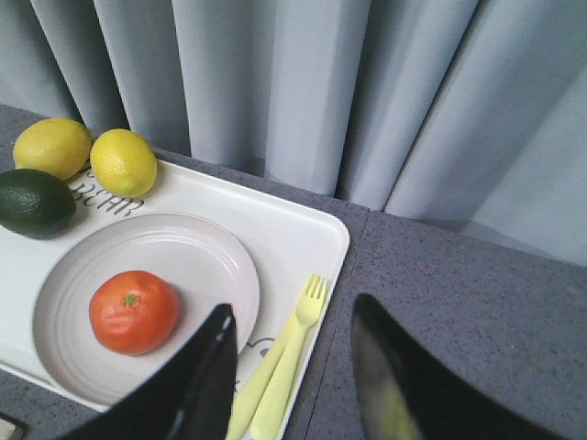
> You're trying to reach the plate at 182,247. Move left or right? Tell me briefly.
Left, that's it.
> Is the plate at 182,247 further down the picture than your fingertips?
No.
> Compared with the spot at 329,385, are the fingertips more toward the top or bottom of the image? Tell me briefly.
The fingertips are closer to the top edge than the spot at 329,385.
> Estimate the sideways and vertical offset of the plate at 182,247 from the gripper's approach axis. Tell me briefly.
Move 4.5 in to the left and 5.2 in down.
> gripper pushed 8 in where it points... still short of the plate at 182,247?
Yes
